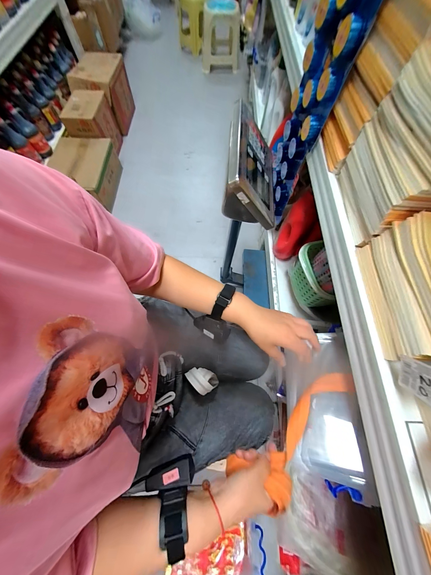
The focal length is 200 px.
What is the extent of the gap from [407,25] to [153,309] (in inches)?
26.51

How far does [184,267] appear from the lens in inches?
15.15

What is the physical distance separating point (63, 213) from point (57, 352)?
12.5 centimetres

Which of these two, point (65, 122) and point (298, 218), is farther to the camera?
point (65, 122)

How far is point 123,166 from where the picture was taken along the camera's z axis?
139.8 cm

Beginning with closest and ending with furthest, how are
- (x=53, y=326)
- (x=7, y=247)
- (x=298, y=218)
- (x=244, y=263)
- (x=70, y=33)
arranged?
(x=7, y=247) → (x=53, y=326) → (x=298, y=218) → (x=244, y=263) → (x=70, y=33)

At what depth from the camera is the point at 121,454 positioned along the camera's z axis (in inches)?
8.42

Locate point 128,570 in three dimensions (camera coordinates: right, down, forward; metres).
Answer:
(-0.102, 0.333, 0.240)

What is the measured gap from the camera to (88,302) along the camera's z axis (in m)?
0.198

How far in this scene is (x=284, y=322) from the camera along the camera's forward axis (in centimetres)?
37.1

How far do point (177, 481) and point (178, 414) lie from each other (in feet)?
0.426

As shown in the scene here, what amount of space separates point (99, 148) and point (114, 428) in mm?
1471

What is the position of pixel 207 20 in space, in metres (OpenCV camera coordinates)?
(-0.067, -2.128, 1.623)

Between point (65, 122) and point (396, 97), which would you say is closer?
point (396, 97)

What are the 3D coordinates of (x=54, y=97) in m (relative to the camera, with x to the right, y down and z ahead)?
(-0.873, -1.026, 1.101)

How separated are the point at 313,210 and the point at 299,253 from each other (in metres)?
0.143

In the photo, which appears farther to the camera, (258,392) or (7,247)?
(258,392)

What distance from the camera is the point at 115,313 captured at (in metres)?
0.220

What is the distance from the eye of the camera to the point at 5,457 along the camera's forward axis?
0.141m

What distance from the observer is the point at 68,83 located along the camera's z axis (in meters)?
1.155

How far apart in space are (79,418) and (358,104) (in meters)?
0.697

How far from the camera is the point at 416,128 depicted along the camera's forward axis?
278mm

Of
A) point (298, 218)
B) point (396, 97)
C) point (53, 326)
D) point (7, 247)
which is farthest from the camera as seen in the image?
point (298, 218)
